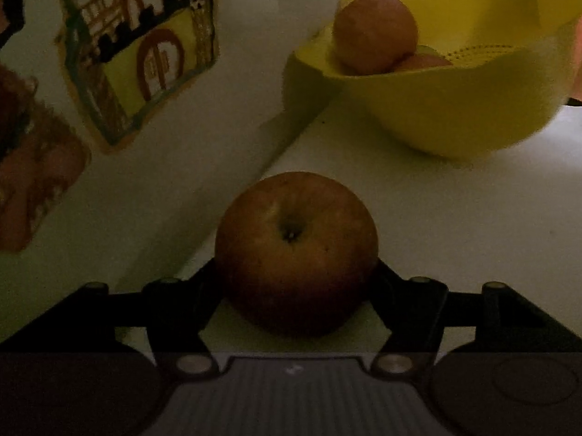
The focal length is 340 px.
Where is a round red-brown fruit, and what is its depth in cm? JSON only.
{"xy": [297, 241], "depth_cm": 12.5}
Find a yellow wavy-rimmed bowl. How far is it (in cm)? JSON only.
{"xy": [503, 12], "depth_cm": 22.9}
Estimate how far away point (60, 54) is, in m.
0.088
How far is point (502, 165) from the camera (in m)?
0.225
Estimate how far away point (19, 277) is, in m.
0.087
